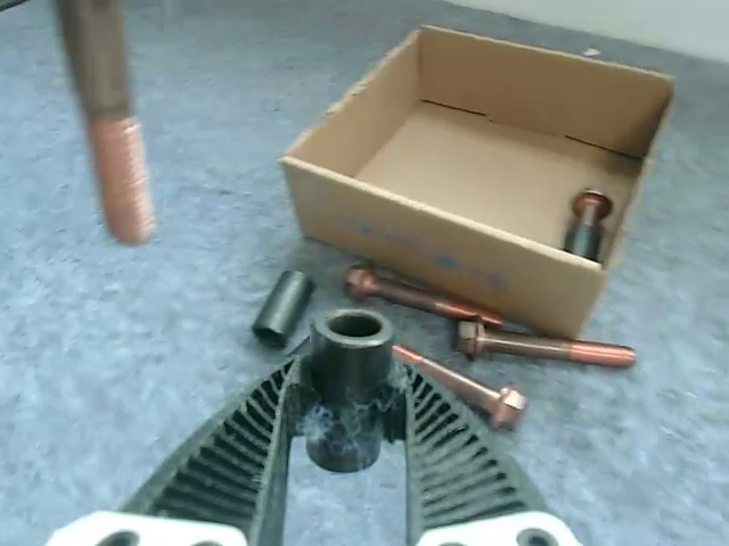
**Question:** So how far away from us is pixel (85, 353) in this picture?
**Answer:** Along the camera's viewing axis, pixel (85, 353) is 9.7 in out.

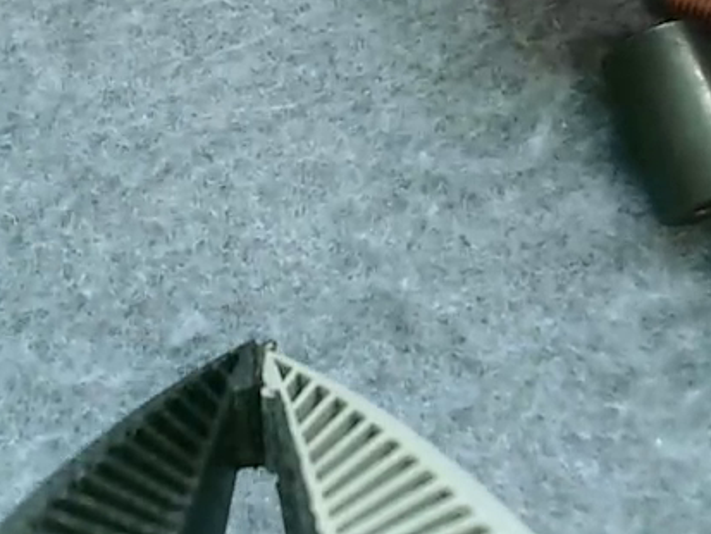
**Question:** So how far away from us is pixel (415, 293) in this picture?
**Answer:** Along the camera's viewing axis, pixel (415, 293) is 6.1 in out.

